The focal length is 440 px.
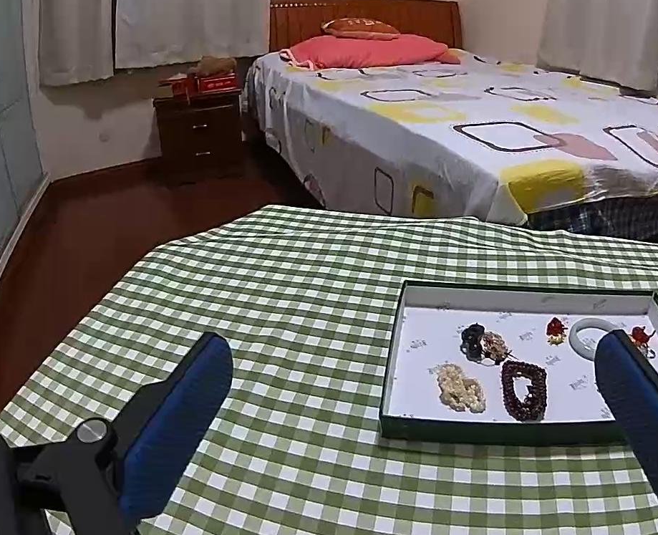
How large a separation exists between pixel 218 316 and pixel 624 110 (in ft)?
5.024

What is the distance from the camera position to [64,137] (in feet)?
7.153

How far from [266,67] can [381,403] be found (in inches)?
82.73

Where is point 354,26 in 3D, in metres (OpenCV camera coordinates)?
(0.095, -1.307, 2.155)

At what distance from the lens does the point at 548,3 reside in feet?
6.016

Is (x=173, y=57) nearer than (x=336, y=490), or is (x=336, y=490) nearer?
(x=336, y=490)

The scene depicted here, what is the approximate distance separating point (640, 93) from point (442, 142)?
1.449 metres

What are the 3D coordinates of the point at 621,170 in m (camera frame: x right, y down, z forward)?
(0.655, -0.208, 0.819)

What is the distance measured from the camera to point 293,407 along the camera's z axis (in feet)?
1.360

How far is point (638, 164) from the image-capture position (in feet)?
2.865

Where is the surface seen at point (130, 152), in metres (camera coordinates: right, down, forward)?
(-1.208, -0.634, 2.383)

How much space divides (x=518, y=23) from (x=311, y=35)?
1270 millimetres

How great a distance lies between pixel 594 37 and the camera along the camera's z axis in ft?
5.334

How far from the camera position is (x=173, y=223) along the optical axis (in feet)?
6.176

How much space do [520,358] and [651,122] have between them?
4.224 ft

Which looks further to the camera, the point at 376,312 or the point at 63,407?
the point at 376,312

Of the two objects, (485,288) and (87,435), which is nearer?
(87,435)

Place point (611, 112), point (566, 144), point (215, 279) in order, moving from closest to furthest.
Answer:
point (215, 279) < point (566, 144) < point (611, 112)

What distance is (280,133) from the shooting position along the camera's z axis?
192.5 centimetres

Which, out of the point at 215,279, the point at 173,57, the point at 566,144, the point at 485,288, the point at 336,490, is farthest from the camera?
the point at 173,57

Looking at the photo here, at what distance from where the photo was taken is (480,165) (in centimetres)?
76.4

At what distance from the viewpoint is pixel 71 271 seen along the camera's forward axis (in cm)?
157.9

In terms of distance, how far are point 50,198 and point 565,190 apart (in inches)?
99.44
